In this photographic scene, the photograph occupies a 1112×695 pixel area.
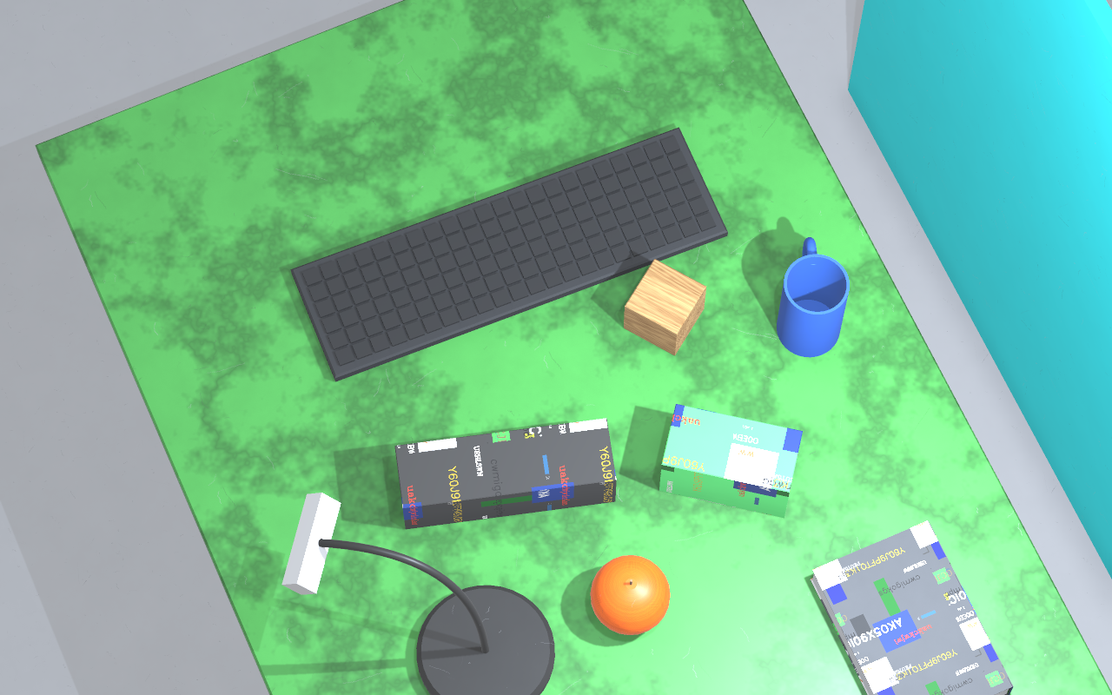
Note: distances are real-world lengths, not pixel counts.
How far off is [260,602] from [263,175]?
0.468m

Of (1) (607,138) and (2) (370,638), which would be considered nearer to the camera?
(2) (370,638)

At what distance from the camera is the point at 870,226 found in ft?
13.361

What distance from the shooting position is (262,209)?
10.786 feet

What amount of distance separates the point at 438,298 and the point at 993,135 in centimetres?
77.8

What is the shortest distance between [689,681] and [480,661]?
20.6 centimetres

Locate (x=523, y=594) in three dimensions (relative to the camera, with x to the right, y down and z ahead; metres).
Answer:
(-0.032, 0.245, 3.129)

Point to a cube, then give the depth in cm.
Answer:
(665, 307), 318.0 cm

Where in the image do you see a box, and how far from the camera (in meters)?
(506, 473), 3.108 meters

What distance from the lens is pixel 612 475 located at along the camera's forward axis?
3.107m

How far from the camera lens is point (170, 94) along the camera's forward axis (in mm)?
3338

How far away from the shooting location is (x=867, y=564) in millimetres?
3110

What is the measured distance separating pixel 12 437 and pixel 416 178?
2.955 ft

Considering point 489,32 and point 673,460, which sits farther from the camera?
point 489,32

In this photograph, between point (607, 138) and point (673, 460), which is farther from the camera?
point (607, 138)

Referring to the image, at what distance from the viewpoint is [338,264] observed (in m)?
3.249

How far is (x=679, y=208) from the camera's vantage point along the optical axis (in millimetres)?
3269

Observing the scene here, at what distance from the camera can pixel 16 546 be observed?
391.0cm

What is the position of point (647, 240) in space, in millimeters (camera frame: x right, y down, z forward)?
(95, -111, 3256)
